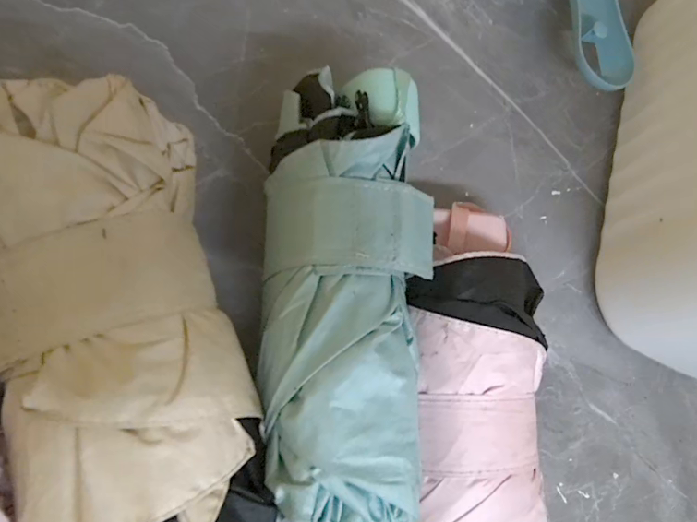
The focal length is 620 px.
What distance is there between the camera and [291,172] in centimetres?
23.2

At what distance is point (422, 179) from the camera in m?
0.298

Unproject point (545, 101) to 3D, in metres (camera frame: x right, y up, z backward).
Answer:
(0.110, 0.082, -0.334)

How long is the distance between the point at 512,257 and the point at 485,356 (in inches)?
1.83

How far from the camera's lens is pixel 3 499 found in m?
0.193

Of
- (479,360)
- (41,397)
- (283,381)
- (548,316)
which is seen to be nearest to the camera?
(41,397)

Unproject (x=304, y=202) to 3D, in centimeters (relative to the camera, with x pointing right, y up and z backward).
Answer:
(-1.3, 1.8, -22.5)

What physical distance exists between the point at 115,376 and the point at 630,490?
263mm

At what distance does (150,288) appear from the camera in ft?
0.641

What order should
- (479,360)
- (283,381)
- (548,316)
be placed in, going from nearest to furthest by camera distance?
(283,381)
(479,360)
(548,316)

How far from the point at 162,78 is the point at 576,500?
0.859ft

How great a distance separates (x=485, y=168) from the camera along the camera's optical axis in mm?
312

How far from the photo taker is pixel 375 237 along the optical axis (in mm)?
218

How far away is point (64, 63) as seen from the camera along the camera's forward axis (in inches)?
10.05

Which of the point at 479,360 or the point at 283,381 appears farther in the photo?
the point at 479,360

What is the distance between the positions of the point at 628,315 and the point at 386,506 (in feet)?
0.561

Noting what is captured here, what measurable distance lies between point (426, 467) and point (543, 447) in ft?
0.310

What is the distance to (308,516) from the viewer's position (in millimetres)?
193

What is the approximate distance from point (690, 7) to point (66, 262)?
0.310 meters

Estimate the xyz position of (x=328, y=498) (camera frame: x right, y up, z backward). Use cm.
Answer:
(-0.5, -7.2, -19.7)

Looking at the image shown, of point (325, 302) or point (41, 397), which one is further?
point (325, 302)

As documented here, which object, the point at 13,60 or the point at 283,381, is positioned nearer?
the point at 283,381

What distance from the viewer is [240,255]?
0.263 meters
